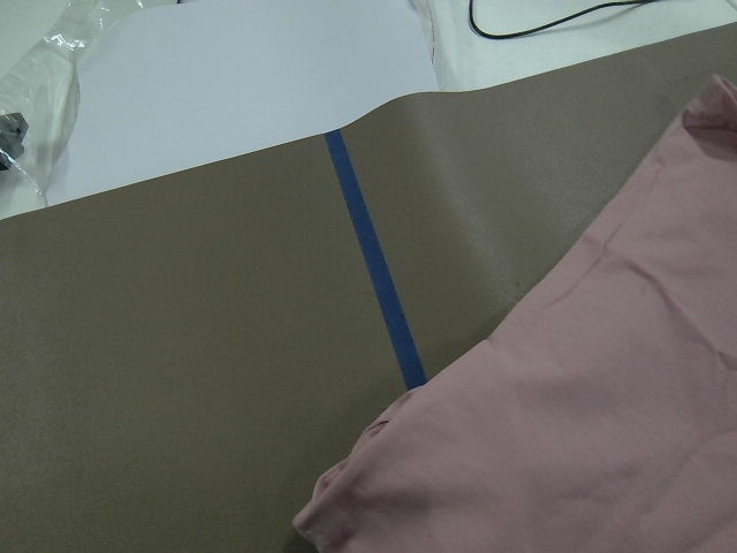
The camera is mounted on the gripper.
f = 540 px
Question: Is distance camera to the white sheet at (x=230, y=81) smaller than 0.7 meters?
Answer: Yes

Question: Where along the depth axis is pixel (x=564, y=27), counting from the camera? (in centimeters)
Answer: Around 51.5 centimeters

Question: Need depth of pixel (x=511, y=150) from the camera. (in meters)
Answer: Around 0.308 meters

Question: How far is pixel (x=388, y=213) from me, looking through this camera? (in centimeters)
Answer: Around 29.4 centimeters

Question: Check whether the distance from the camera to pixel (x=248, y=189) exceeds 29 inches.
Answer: No

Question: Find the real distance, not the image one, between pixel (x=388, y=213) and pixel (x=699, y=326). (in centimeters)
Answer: Around 16.0 centimeters

